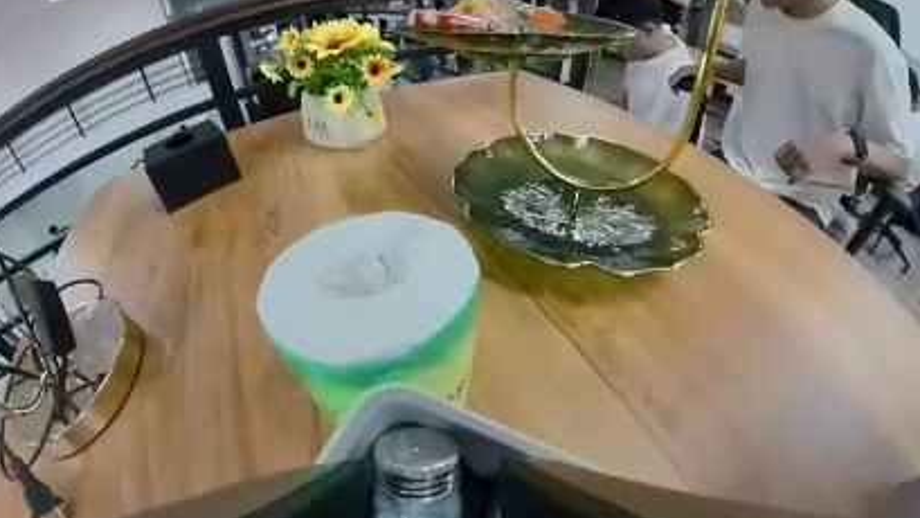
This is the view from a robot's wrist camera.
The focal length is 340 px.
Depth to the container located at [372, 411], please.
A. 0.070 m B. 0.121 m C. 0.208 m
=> B. 0.121 m
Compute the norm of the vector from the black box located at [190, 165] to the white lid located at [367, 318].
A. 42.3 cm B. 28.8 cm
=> A. 42.3 cm
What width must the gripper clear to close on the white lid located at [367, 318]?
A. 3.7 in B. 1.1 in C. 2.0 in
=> A. 3.7 in
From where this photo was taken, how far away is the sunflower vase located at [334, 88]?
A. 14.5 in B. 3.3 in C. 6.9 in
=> A. 14.5 in
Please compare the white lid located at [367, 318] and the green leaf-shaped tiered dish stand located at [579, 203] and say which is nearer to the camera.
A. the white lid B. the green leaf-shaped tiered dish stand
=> A. the white lid
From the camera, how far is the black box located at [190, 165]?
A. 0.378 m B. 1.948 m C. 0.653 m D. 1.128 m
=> A. 0.378 m
